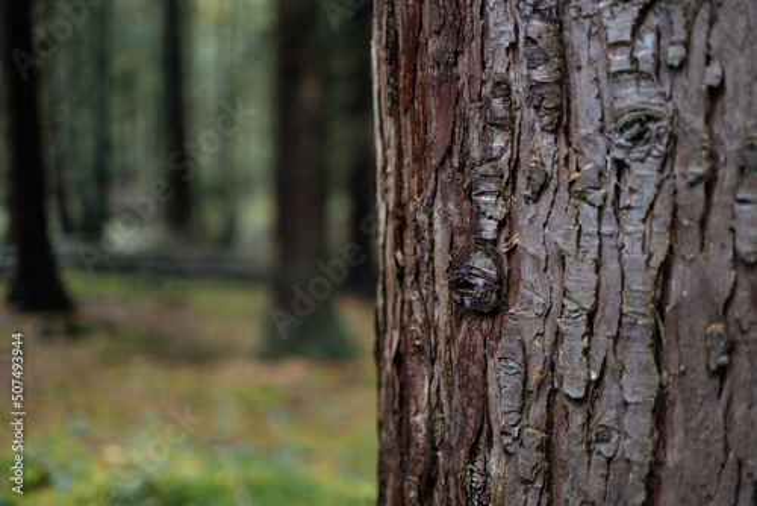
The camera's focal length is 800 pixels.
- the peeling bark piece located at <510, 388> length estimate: 8.0 centimeters
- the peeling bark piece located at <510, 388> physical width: 1.6 centimeters
